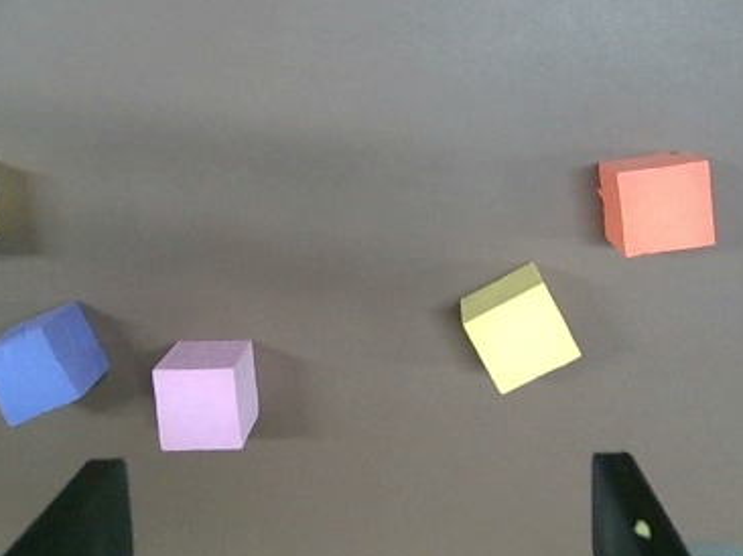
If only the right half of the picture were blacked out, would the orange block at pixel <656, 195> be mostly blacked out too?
yes
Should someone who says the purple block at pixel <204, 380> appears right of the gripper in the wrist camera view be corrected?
yes
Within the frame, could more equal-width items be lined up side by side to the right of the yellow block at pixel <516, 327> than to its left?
no
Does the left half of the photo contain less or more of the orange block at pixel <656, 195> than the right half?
less
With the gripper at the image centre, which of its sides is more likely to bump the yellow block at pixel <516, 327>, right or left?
right
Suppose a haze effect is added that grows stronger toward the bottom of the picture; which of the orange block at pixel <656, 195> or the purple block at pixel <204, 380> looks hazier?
the purple block
